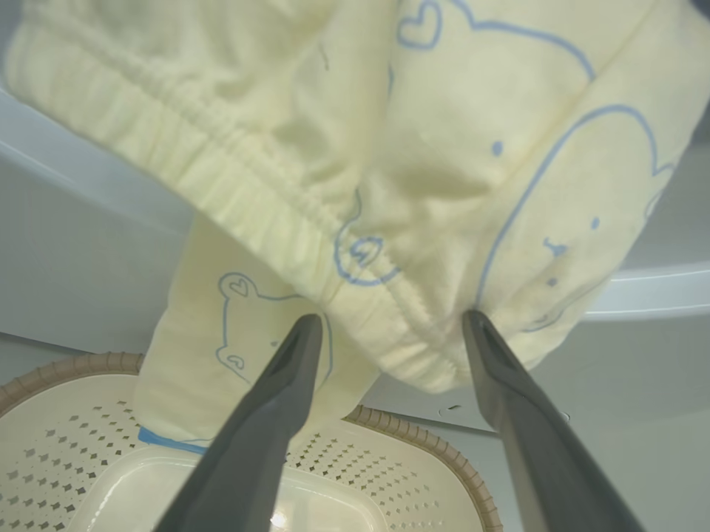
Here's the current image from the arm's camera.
less depth (the spot at column 358, row 493 vs the spot at column 462, row 479): the spot at column 462, row 479
the spot at column 412, row 440 camera depth: 20.4 cm
the spot at column 308, row 493 distance from lens: 26.3 cm
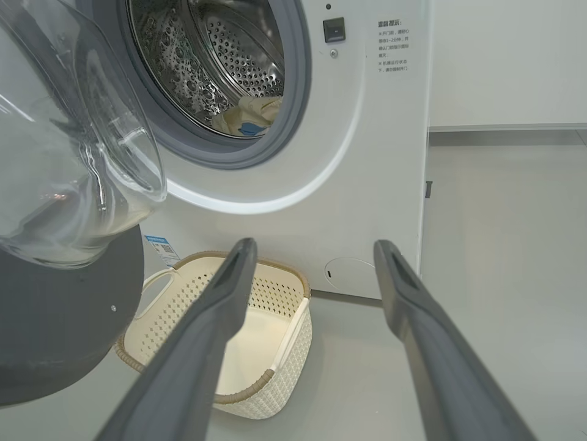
less depth (the basket at pixel column 279, row 380 vs the clothes at pixel column 255, row 113): the basket
the spot at column 532, row 58 camera depth: 68.9 cm
the spot at column 555, row 263 distance from lens: 53.1 cm
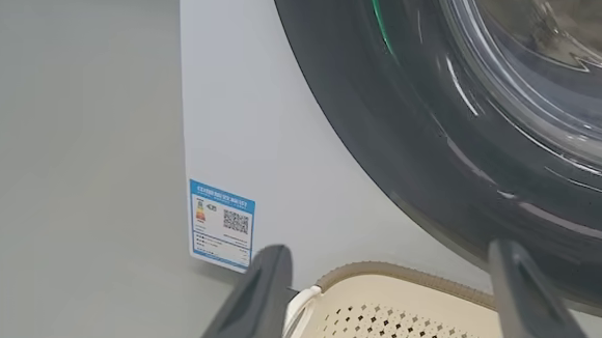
less depth (the spot at column 105, row 264 vs the spot at column 336, row 112): the spot at column 336, row 112
the spot at column 70, row 210 camera depth: 56.1 cm
the spot at column 252, row 79 distance from lens: 35.2 cm
